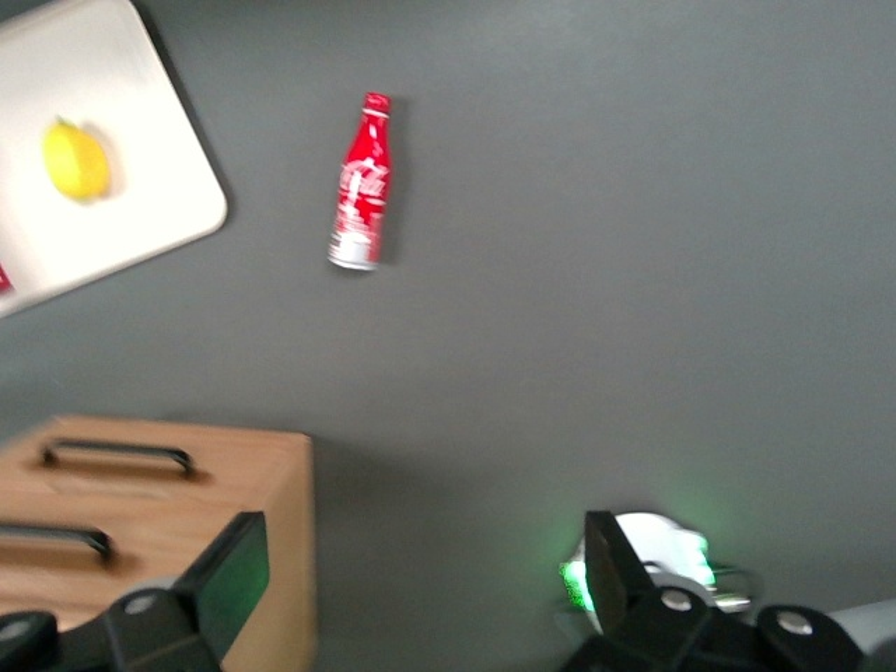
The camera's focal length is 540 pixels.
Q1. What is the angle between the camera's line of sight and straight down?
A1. 16 deg

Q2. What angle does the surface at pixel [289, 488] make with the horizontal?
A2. 88 deg

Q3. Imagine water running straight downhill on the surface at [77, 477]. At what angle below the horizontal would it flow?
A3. 89 deg

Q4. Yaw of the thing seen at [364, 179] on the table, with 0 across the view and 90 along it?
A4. 78 deg

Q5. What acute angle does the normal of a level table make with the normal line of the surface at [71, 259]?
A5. 1 deg

